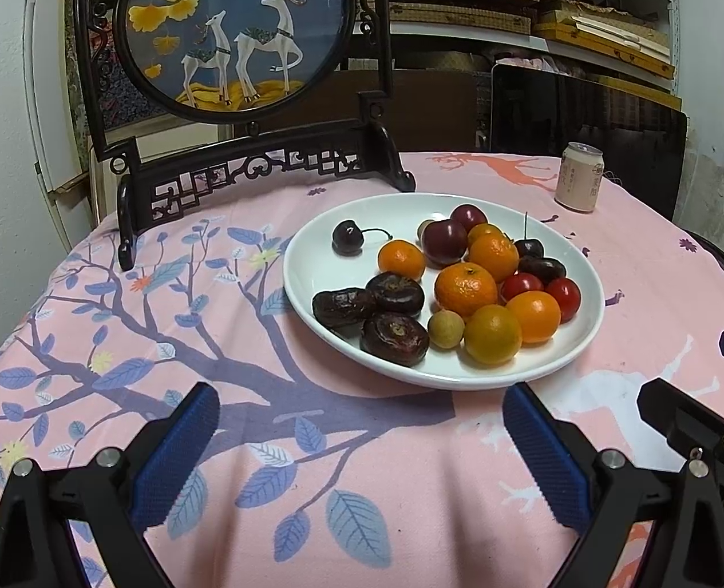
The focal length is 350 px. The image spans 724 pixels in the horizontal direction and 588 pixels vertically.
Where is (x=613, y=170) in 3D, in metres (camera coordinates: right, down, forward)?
(1.065, -0.513, 1.136)

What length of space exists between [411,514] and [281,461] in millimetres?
75

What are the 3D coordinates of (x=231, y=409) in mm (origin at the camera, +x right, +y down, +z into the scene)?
(-80, 72, 199)

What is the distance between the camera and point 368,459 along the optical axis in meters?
0.175

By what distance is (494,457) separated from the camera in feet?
0.559

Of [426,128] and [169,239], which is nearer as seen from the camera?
[169,239]

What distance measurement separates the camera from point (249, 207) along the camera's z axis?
0.434 m

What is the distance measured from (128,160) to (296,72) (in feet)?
0.790

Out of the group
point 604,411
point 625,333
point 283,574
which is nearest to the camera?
point 283,574

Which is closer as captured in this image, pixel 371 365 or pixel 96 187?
pixel 371 365

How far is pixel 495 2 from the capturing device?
857 millimetres

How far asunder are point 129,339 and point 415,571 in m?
0.269

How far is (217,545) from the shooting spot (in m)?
0.131

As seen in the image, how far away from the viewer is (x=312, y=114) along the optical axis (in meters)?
1.067

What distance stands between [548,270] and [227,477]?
0.262 m

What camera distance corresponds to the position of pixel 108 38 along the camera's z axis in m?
0.245

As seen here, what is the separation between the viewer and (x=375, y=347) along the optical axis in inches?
8.02
